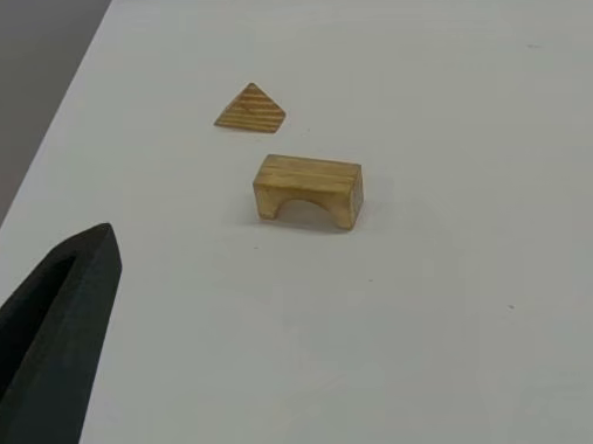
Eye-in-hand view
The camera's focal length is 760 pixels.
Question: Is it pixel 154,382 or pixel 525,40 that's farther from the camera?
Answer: Pixel 525,40.

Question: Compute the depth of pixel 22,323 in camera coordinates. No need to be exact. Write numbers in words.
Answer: Ten centimetres.

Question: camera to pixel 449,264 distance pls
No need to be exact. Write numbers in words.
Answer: Forty-three centimetres.

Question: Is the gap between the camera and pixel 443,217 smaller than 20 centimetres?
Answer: No.

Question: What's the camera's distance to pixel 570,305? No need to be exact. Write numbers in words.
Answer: Forty centimetres.

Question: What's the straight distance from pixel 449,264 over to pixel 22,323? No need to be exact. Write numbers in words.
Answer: Thirty-six centimetres.

